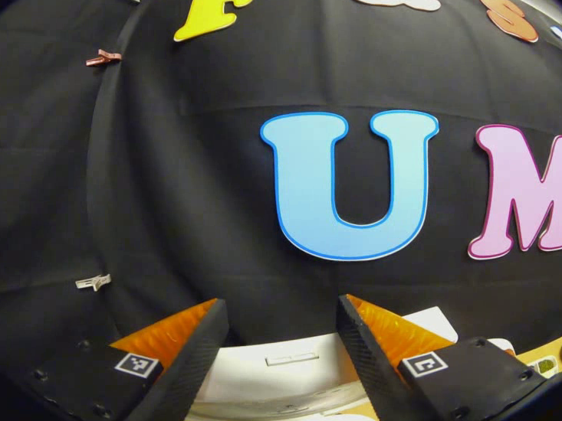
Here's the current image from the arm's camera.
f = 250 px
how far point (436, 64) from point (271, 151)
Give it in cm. 39.5 cm
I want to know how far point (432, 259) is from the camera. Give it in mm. 384 mm
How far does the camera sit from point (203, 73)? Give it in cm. 44.1 cm
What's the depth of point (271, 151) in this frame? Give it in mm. 439 mm
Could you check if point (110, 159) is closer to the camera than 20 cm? No
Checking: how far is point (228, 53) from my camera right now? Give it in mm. 420 mm
